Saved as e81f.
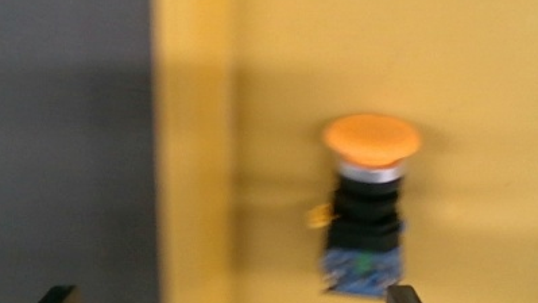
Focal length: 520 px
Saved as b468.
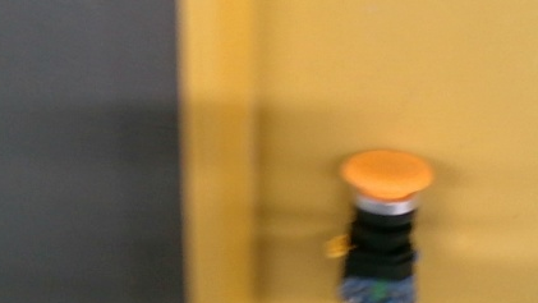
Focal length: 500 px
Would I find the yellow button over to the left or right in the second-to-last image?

right

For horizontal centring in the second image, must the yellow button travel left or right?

left

